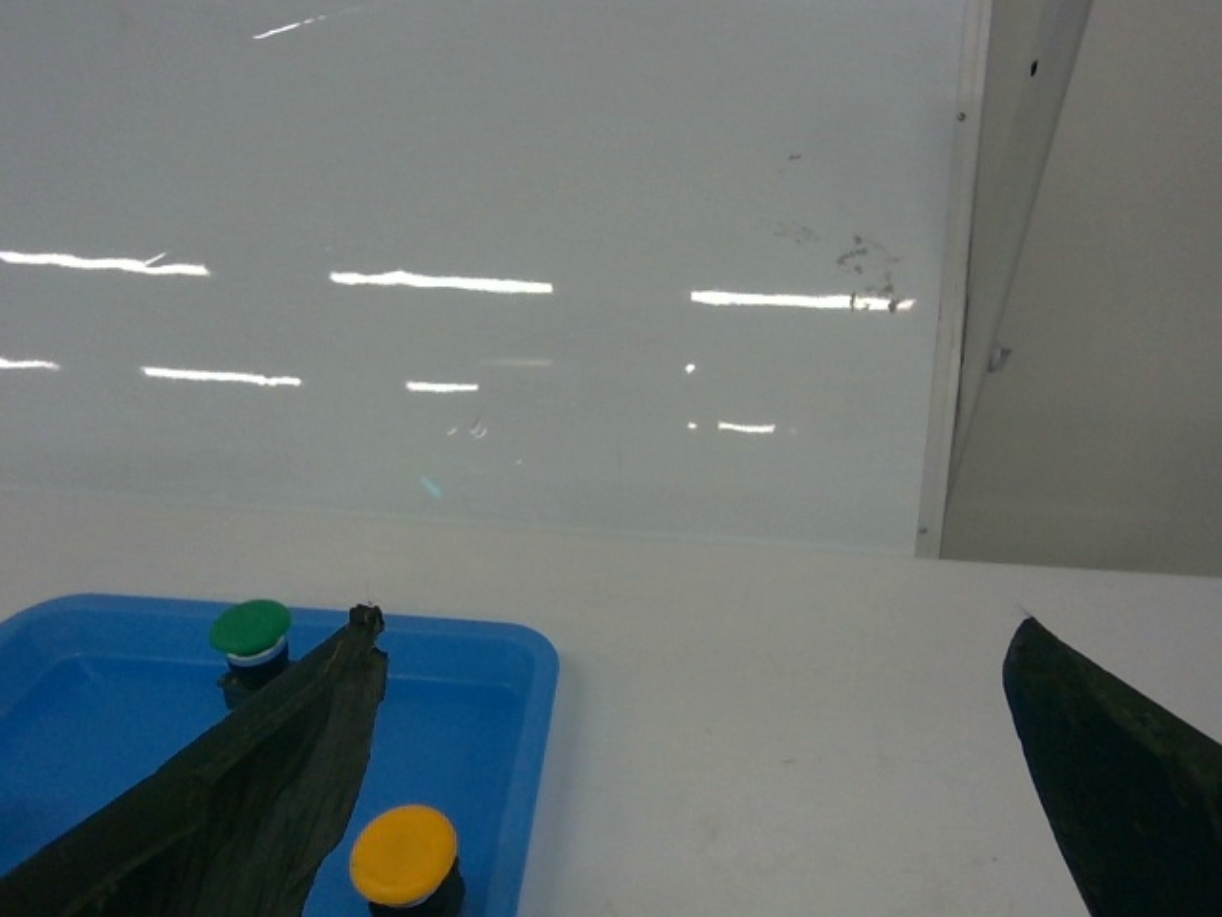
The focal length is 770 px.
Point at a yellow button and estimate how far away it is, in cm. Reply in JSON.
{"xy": [405, 851], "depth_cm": 28.4}
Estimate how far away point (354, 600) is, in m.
0.522
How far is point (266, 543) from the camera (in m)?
0.578
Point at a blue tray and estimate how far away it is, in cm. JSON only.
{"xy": [107, 677], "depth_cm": 45.2}
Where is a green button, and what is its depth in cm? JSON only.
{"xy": [249, 629], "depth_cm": 38.2}
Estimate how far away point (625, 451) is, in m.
0.607
